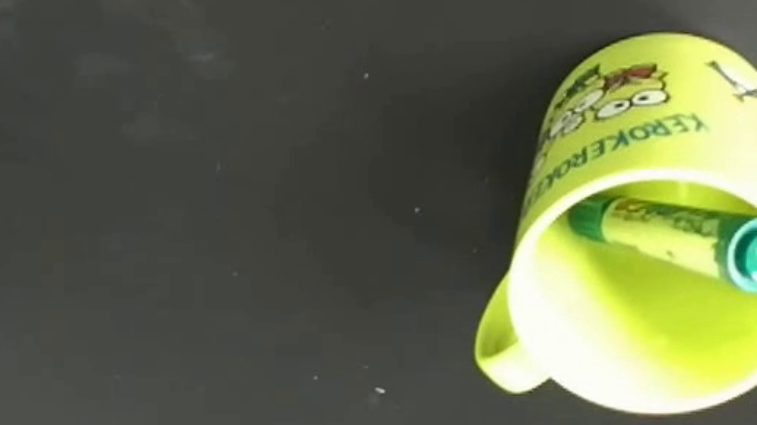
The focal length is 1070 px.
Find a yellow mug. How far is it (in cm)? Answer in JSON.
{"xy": [643, 333], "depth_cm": 35.3}
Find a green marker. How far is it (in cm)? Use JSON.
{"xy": [727, 246], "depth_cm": 28.4}
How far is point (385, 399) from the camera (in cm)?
48.4
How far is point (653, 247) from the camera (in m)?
0.327
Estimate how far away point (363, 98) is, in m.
0.390
